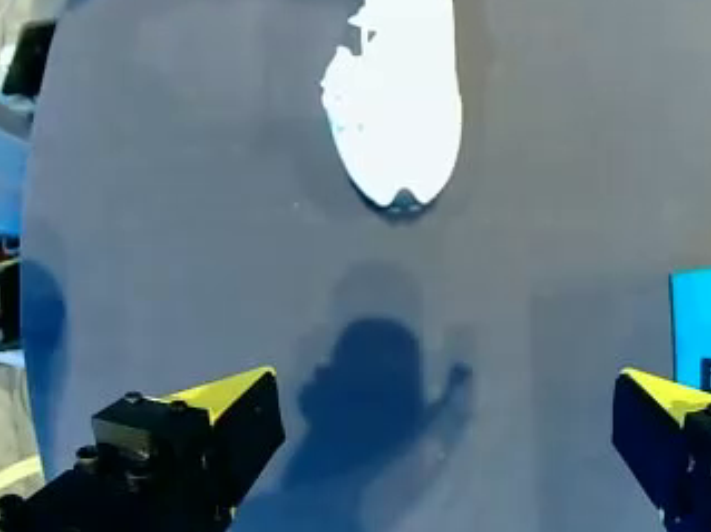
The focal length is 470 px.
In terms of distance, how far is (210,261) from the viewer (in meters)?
0.391

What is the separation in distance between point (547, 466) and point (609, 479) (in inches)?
2.71

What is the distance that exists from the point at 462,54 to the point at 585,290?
241 millimetres

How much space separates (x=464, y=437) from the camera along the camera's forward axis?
1.218ft

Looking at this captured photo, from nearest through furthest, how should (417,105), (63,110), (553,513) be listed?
(417,105) → (553,513) → (63,110)

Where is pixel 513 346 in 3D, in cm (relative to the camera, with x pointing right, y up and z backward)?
(12.9, -6.9, -37.2)

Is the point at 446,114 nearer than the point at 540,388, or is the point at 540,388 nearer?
the point at 446,114

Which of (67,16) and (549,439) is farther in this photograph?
(67,16)

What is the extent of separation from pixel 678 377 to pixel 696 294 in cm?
8.6

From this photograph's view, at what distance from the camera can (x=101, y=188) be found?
0.402 metres

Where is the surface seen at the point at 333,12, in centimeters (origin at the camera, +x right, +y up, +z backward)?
(-2.9, 23.7, -39.8)

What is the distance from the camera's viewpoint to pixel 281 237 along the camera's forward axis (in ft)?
1.276

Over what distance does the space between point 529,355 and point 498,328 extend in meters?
0.036

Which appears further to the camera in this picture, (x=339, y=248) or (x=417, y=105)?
(x=339, y=248)

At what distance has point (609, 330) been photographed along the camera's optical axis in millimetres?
367

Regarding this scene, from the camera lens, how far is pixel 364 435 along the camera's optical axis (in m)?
0.376

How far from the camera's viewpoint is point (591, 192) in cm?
37.4

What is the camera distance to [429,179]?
34.8 centimetres

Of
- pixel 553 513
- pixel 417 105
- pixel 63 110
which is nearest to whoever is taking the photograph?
pixel 417 105

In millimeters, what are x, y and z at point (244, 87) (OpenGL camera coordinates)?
(-107, 157, -399)

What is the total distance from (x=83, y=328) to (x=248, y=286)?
0.180 m

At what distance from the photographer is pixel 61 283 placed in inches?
15.73

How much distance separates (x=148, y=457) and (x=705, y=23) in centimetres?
61.0
